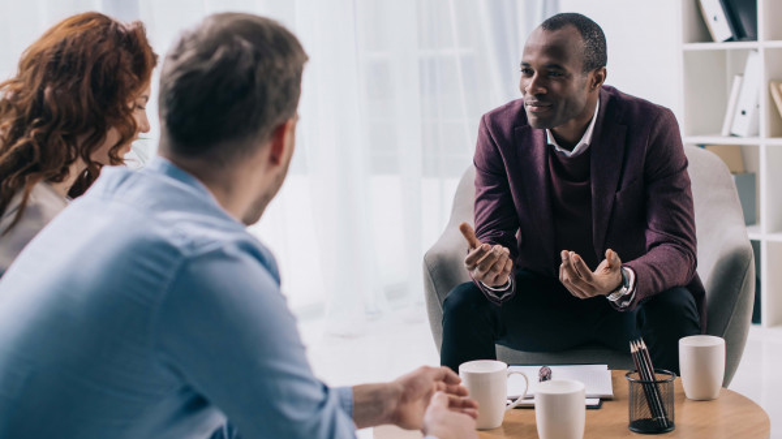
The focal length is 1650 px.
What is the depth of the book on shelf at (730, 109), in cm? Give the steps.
Edges: (738, 74), (725, 136)
Real size ≈ 19.2 cm
Apparent size = √((738 - 725)² + (136 - 74)²) = 63 px
Depth = focal length · real size / apparent size = 1650 · 19.2 / 63 = 502.9 cm
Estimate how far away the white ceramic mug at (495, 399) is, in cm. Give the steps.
Edges: (460, 378), (528, 378)
Real size ≈ 12.1 cm
Apparent size = 528 - 460 = 68 px
Depth = focal length · real size / apparent size = 1650 · 12.1 / 68 = 293.6 cm
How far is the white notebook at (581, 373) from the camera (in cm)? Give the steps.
Edges: (508, 381), (611, 381)
Real size ≈ 19.7 cm
Apparent size = 611 - 508 = 103 px
Depth = focal length · real size / apparent size = 1650 · 19.7 / 103 = 315.6 cm
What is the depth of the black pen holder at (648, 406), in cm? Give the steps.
Edges: (656, 369), (656, 434)
Real size ≈ 11.3 cm
Apparent size = 434 - 369 = 65 px
Depth = focal length · real size / apparent size = 1650 · 11.3 / 65 = 286.8 cm
